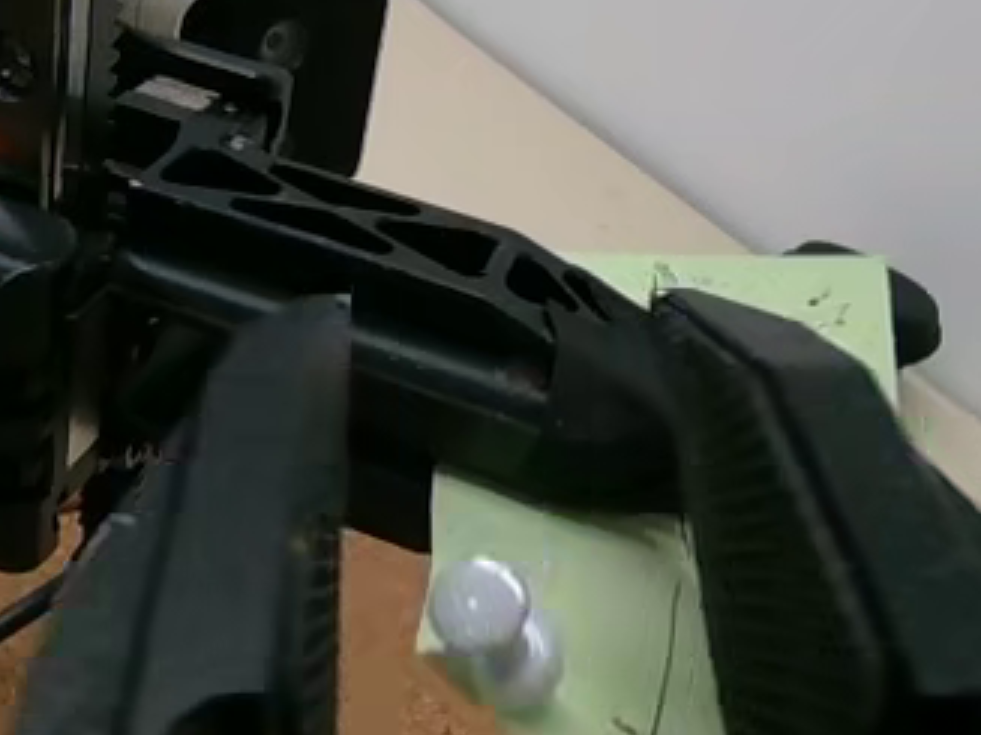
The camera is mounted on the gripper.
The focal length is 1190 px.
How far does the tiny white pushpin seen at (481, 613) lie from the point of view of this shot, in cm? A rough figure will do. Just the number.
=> 11
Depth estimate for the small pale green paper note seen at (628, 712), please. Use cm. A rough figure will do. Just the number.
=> 11
